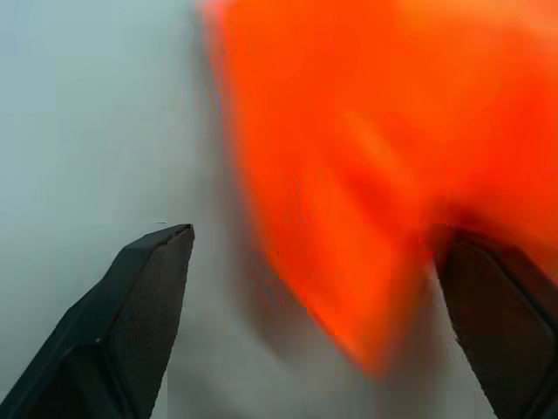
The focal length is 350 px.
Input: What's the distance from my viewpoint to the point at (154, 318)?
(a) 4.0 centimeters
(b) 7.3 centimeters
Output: b
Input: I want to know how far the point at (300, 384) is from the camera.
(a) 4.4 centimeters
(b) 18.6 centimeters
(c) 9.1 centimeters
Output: c
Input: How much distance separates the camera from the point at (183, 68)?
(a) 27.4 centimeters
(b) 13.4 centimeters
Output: b
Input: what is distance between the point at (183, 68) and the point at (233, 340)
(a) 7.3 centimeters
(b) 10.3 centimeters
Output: b
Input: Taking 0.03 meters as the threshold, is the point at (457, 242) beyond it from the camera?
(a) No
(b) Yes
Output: b
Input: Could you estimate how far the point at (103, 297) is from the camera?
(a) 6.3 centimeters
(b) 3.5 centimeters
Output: a
